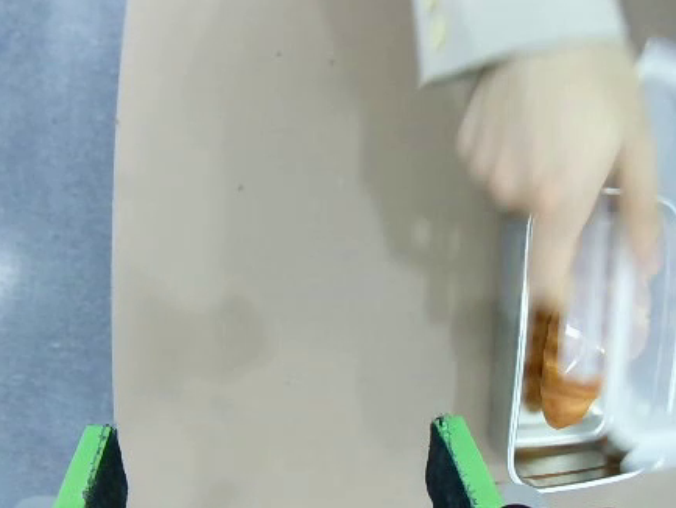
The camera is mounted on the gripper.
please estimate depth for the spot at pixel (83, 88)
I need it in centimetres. 110.4 centimetres.
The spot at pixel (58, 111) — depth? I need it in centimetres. 109.8 centimetres.
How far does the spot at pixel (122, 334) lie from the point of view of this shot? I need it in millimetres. 319 millimetres.
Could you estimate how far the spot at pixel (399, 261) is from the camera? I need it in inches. 13.6 inches.
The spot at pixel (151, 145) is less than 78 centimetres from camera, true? Yes.
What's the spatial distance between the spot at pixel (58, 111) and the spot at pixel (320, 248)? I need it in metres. 1.013 metres.
